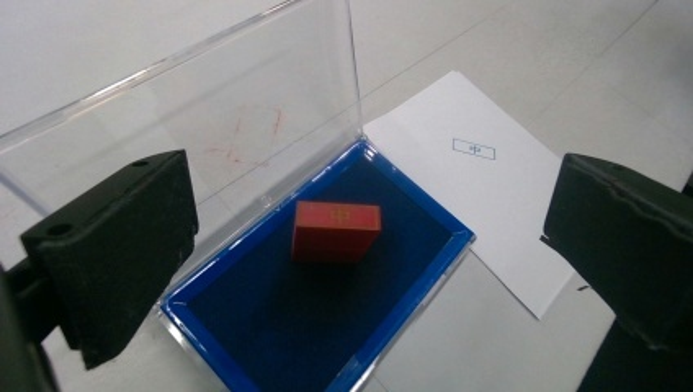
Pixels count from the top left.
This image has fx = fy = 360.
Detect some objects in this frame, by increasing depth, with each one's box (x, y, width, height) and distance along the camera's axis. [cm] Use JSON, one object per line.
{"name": "red stamp block", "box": [293, 201, 88, 62], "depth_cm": 13.5}
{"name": "blue ink pad", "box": [160, 140, 314, 252], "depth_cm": 15.2}
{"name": "white paper sheet", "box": [364, 72, 210, 246], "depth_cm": 23.5}

